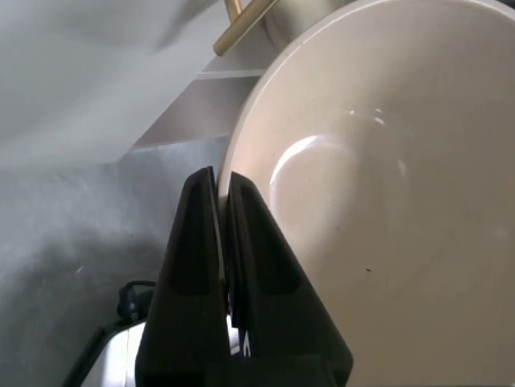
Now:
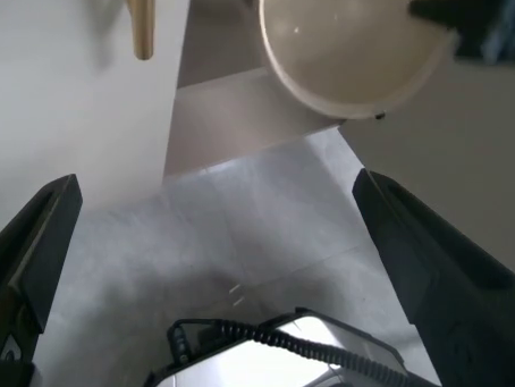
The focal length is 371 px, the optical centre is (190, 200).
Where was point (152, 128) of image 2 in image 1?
[154, 104]
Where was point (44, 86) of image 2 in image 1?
[106, 53]
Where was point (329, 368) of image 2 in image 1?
hidden
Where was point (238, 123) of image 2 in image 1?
[199, 108]
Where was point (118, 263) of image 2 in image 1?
[60, 224]
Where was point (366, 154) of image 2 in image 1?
hidden
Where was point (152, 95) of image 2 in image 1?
[175, 77]
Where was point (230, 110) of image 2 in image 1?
[193, 95]
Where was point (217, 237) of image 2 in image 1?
[158, 211]
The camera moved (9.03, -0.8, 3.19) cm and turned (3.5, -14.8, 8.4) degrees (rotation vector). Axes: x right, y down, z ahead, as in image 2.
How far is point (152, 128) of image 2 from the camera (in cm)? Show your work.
Match in image 1: (154, 104)
Lens distortion: small
Without the rotation = (154, 104) rotated by (-3.5, 14.8, -8.4) degrees = (238, 127)
Shift in x = 238 - 152 = 86 px
Pixels from centre = 238 - 190 = 48 px
Depth = (focal length · move right - pixels from centre · move ahead) / shift = (371 · 9.03 - 48 · 3.19) / 86 = (3350.13 - 153.12) / 86 = 3197.01 / 86 = 37.2 cm
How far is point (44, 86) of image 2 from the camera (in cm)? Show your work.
Match in image 1: (106, 53)
Lens distortion: small
Without the rotation = (106, 53) rotated by (-3.5, 14.8, -8.4) degrees = (186, 89)
Shift in x = 186 - 44 = 142 px
Pixels from centre = 186 - 190 = -4 px
Depth = (focal length · move right - pixels from centre · move ahead) / shift = (371 · 9.03 - (-4) · 3.19) / 142 = (3350.13 - (-12.76)) / 142 = 3362.89 / 142 = 23.7 cm
